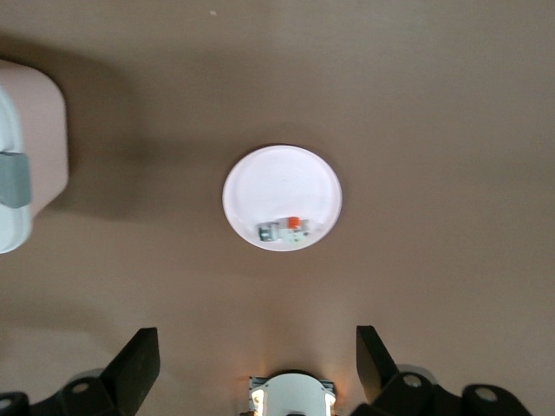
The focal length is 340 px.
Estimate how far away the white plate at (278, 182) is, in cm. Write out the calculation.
Physical span ≈ 18.7 cm
Edge pixels: (223, 198), (341, 198)
Span in the image = 341 − 223 = 118 px
Distance from the camera = focal length × physical span / span in the image = 340 × 18.7 / 118 = 53.9 cm
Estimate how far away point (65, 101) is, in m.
0.485
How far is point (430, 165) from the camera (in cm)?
51.6
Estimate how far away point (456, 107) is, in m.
0.477
